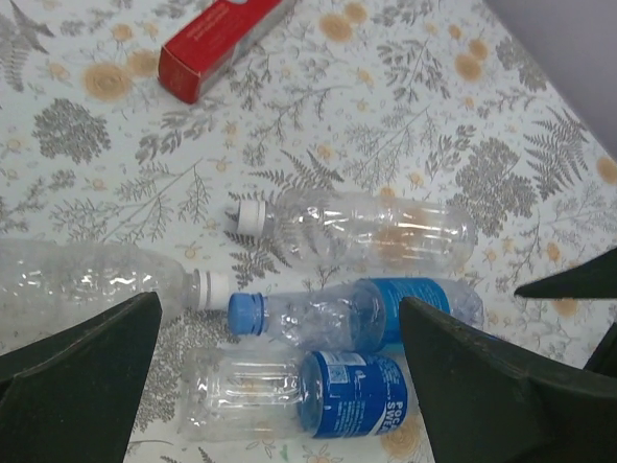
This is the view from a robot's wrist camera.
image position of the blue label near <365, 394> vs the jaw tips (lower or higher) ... lower
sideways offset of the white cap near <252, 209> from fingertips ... left 2.4 cm
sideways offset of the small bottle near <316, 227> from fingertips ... right 3.3 cm
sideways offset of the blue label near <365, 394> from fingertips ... right 6.2 cm
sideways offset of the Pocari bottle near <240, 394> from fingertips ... left 3.3 cm
